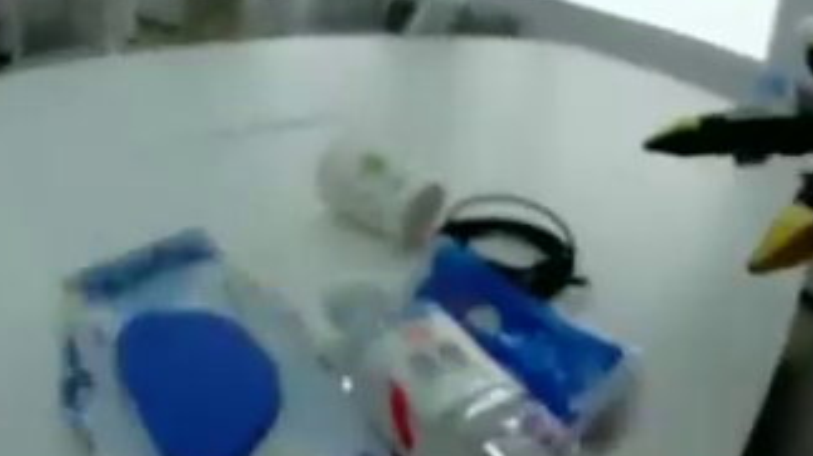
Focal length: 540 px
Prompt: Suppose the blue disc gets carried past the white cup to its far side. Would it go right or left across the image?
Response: right

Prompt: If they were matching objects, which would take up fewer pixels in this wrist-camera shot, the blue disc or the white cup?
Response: the white cup

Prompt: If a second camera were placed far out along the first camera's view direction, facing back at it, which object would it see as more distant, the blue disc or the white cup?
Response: the blue disc

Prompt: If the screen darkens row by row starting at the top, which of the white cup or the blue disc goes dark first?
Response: the white cup

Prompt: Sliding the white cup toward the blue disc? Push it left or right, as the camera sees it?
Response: left

